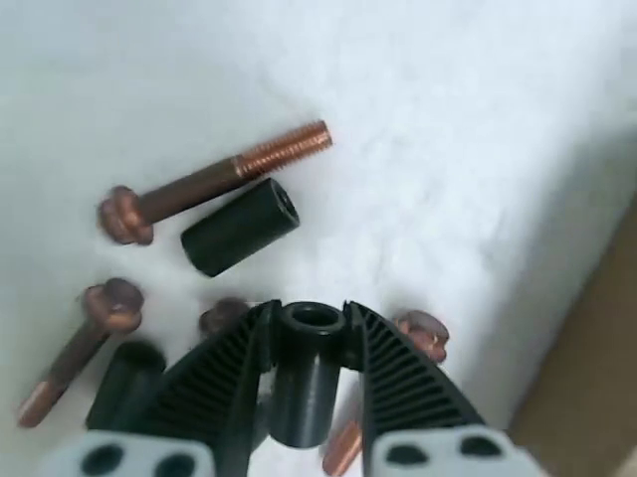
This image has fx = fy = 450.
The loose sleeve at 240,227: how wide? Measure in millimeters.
17 millimeters

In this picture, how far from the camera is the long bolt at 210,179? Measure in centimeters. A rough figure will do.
14 centimeters

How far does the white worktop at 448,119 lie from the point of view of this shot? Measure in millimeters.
138 millimeters

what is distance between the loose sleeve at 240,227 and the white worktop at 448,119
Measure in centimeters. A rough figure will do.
7 centimeters

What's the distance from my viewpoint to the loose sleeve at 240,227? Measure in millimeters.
135 millimeters

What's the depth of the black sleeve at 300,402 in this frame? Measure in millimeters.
122 millimeters

